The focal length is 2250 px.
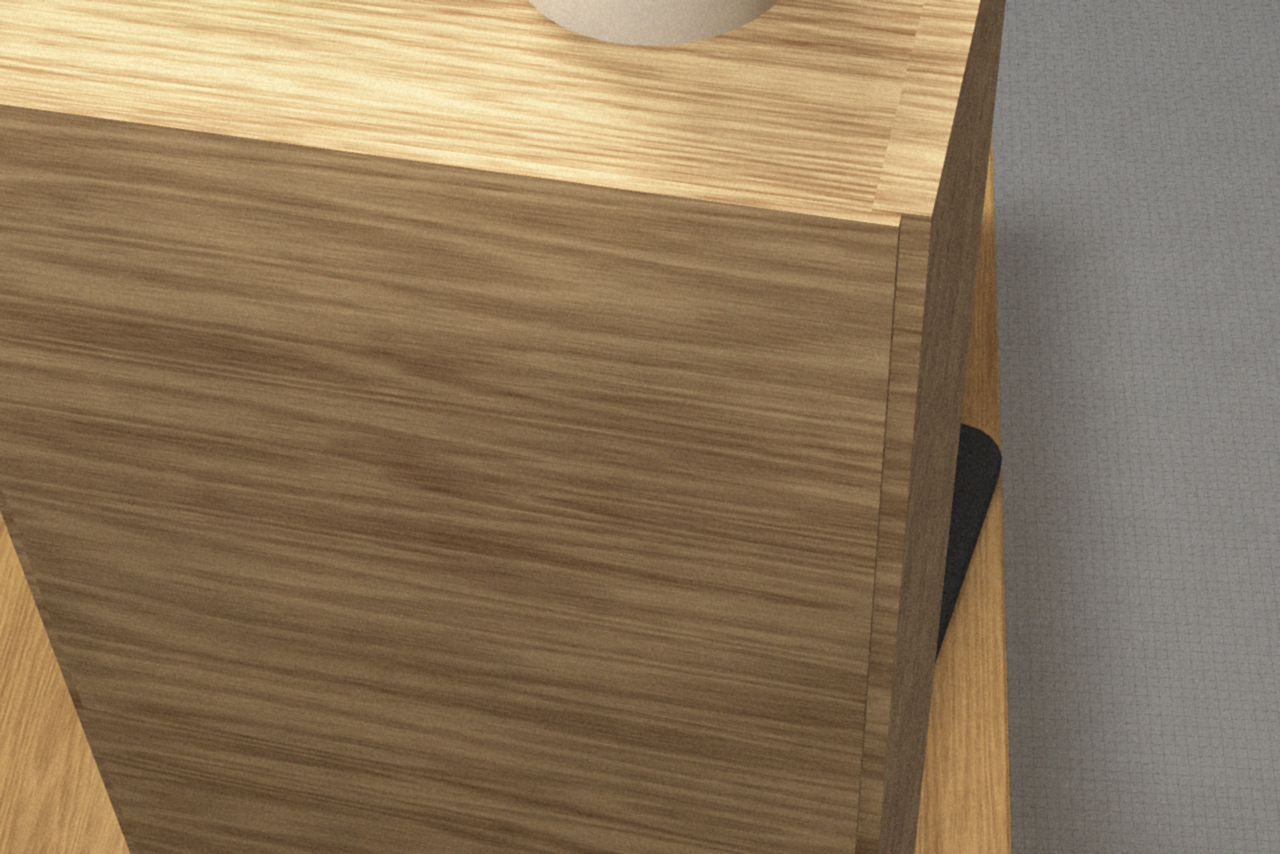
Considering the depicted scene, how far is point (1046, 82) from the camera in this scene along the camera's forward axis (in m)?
2.650

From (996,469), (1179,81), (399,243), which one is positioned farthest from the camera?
(1179,81)

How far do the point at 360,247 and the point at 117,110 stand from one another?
5.7cm

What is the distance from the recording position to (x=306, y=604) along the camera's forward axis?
575mm

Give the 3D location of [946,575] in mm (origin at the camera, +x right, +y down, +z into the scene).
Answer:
(161, 78, 1186)

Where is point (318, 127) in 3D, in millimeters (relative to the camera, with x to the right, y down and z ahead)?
(-65, -61, 457)

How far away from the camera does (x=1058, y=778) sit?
6.579ft

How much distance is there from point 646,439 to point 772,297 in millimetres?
57

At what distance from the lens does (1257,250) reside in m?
2.448

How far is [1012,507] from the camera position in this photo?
221.7 centimetres

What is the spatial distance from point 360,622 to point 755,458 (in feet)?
0.441

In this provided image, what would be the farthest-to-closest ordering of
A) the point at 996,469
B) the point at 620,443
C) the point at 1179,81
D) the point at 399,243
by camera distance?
the point at 1179,81
the point at 996,469
the point at 620,443
the point at 399,243

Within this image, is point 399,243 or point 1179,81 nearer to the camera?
point 399,243

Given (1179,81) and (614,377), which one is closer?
(614,377)

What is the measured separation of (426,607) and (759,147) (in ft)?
0.560

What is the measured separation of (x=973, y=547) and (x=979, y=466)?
0.184ft

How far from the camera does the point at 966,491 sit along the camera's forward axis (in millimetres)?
1224

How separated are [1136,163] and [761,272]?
2184mm

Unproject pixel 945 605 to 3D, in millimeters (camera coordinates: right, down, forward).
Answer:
(159, 93, 1173)

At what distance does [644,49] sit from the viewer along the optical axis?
471mm

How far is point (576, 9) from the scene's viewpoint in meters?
0.471

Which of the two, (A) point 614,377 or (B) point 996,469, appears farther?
(B) point 996,469

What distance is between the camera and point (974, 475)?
4.041 feet
